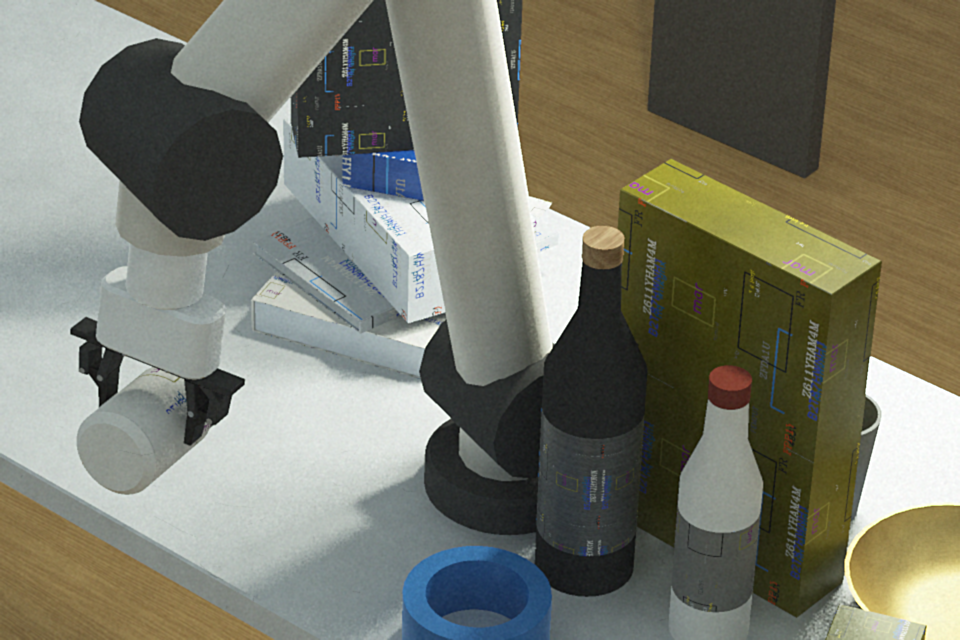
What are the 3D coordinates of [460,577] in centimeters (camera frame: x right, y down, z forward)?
(-1.4, 19.1, 235.5)

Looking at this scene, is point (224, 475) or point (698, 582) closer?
point (698, 582)

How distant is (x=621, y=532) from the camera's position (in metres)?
2.37

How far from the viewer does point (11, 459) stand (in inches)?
98.85

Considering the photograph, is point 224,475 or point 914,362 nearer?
point 224,475

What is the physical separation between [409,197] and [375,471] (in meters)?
0.25

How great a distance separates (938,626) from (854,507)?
13.8cm

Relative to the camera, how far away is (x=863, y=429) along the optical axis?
2460 millimetres

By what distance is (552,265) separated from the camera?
2753 millimetres

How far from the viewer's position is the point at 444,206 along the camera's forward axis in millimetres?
2283

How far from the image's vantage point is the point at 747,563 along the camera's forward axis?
2.31 metres

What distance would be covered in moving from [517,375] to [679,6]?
2036 millimetres

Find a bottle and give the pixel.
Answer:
[591,434]

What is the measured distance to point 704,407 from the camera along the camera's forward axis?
92.41 inches

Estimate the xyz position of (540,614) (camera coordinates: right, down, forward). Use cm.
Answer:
(4.4, 21.4, 230.0)

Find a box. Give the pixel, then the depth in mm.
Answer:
(768, 324), 2262 mm

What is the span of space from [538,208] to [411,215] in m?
0.19

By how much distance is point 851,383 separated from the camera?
228.5 cm

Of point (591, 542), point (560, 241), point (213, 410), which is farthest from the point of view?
point (560, 241)
